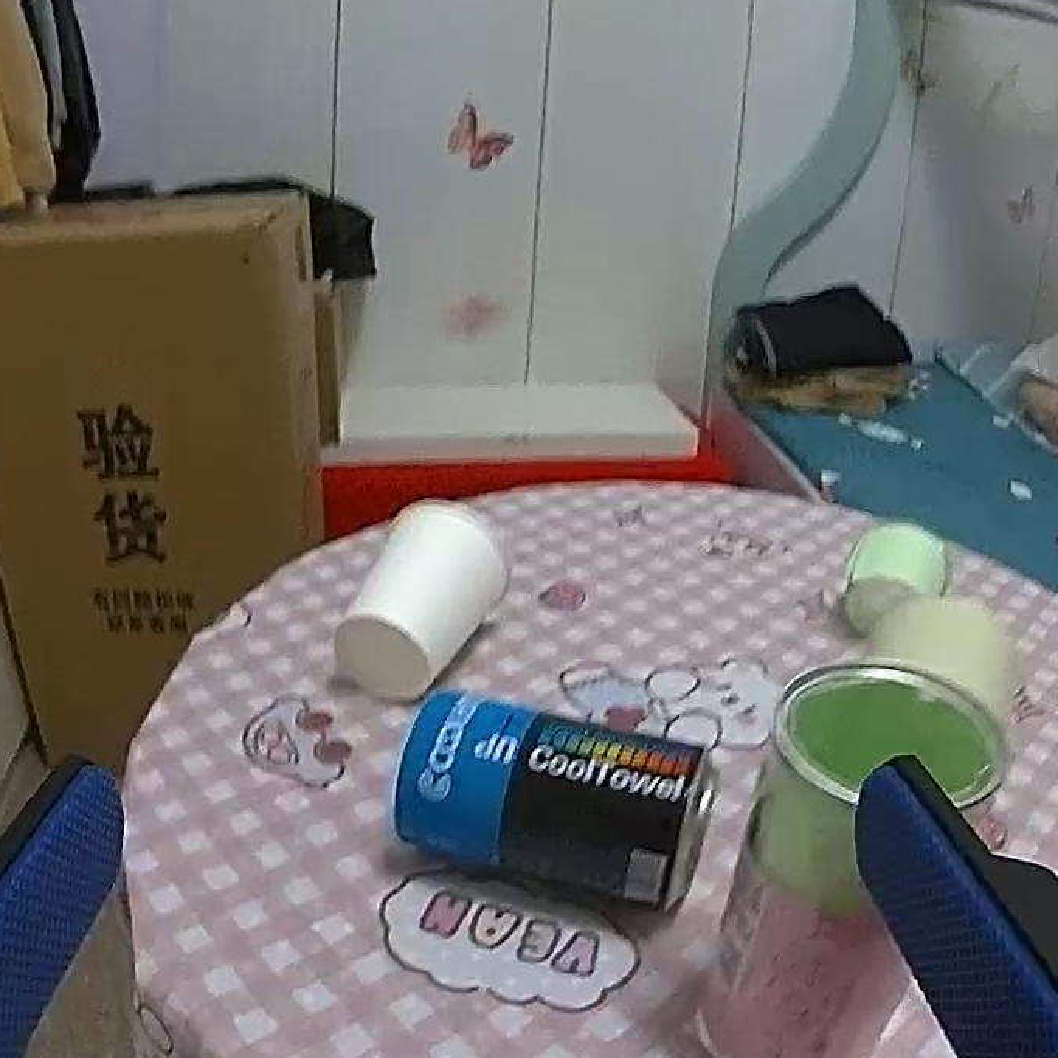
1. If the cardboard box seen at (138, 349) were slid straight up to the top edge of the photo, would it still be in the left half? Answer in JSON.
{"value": "yes"}
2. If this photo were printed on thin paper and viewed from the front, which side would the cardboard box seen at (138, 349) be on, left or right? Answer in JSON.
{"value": "left"}
